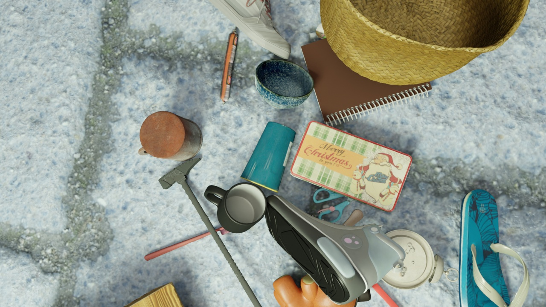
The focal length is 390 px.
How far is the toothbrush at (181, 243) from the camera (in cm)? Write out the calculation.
Edge pixels: (144, 259), (225, 229)
Physical size across the line of sight ≈ 17.2 cm
Apparent size = √((225 − 144)² + (259 − 229)²) = 86 px
Depth = focal length × physical size ÷ apparent size = 390 × 17.2 ÷ 86 = 78.0 cm
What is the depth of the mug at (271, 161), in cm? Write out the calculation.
Edge pixels: (283, 125), (258, 185)
Physical size across the line of sight ≈ 12.5 cm
Apparent size = √((283 − 258)² + (185 − 125)²) = 65 px
Depth = focal length × physical size ÷ apparent size = 390 × 12.5 ÷ 65 = 75.0 cm
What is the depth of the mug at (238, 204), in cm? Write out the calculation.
Edge pixels: (204, 196), (265, 196)
Physical size across the line of sight ≈ 11.3 cm
Apparent size = 265 − 204 = 61 px
Depth = focal length × physical size ÷ apparent size = 390 × 11.3 ÷ 61 = 72.2 cm
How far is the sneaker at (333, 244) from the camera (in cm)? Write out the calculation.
Edge pixels: (268, 196), (362, 296)
Physical size across the line of sight ≈ 24.5 cm
Apparent size = √((362 − 268)² + (296 − 196)²) = 137 px
Depth = focal length × physical size ÷ apparent size = 390 × 24.5 ÷ 137 = 69.7 cm
